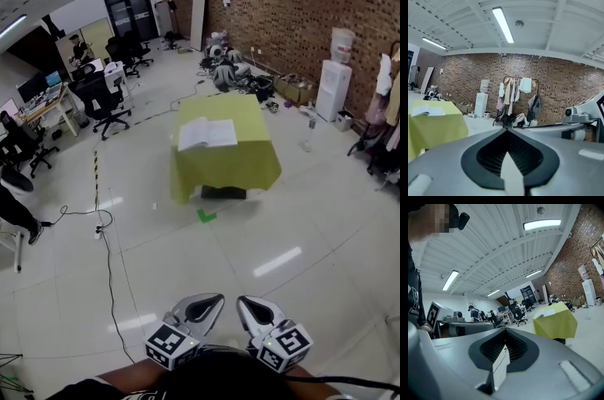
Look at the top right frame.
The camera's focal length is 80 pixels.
Query: How far away does the surface at (487, 117) sit from the point where this was shot, in metres?
Result: Around 2.80 m.
Query: What's the depth to the surface at (539, 58), in metres?
Result: Around 2.47 m.
Query: Between the surface at (450, 108) and the surface at (450, 138), what's the distance, in metres?
Result: Around 0.40 m.
Query: checking depth order, the surface at (461, 93) or the surface at (534, 76) nearer the camera?
Result: The surface at (534, 76).
Query: Identify the one closer to the camera: the surface at (431, 122) or the surface at (450, 108).
Result: The surface at (431, 122).
Query: Does the surface at (450, 138) sit beyond the 0.7 m mark from the camera? Return a boolean.
Result: True
